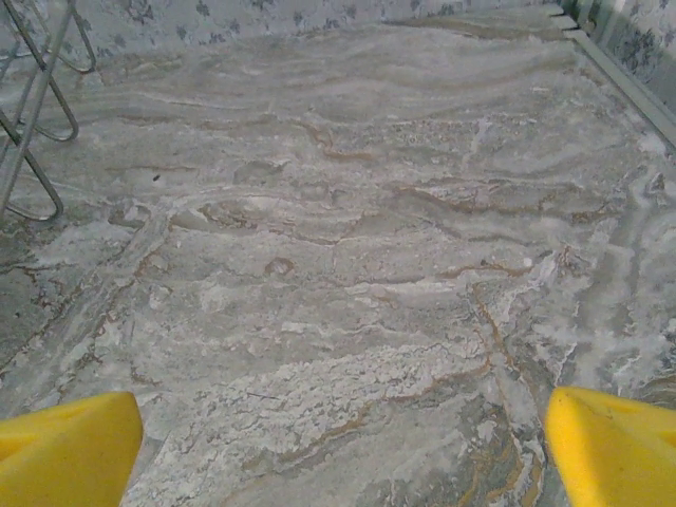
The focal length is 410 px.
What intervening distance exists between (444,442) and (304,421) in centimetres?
5.5

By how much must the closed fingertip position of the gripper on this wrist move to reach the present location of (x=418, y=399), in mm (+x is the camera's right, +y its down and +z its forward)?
(31, 24, 73)

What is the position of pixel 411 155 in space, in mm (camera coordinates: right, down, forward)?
(45, -62, 259)

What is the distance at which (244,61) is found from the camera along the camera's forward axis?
0.351 meters

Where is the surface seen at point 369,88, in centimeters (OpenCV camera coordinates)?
(2.2, -12.5, 30.9)

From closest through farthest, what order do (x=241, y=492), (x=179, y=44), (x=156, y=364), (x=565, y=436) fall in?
1. (x=565, y=436)
2. (x=241, y=492)
3. (x=156, y=364)
4. (x=179, y=44)

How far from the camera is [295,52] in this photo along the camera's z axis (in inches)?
13.90

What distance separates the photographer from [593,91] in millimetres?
285

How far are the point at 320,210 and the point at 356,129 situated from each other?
0.077 m

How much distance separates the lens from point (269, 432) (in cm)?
16.4

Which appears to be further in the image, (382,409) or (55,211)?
(55,211)

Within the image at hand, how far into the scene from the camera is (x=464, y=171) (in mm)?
246

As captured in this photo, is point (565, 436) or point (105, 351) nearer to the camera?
point (565, 436)

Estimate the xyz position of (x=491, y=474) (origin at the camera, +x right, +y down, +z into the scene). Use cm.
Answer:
(5.5, 8.0, 14.8)

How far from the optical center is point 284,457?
0.517 ft

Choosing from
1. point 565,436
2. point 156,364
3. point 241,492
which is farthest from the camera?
point 156,364

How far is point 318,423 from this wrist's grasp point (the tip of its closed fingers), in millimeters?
79

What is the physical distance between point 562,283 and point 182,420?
181 millimetres

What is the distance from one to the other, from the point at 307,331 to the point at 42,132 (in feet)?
0.872

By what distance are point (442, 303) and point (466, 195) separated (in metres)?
0.073

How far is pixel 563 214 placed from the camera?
0.219 m

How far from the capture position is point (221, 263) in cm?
21.9

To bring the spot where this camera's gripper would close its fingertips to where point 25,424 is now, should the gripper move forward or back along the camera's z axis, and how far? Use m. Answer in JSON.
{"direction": "back", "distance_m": 0.018}

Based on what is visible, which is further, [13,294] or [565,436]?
[13,294]

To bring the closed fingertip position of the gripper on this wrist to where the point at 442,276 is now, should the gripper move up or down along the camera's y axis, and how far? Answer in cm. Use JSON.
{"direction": "up", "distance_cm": 2.5}

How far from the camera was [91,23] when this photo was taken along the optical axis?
39.3 centimetres

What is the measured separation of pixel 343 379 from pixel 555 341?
0.303 feet
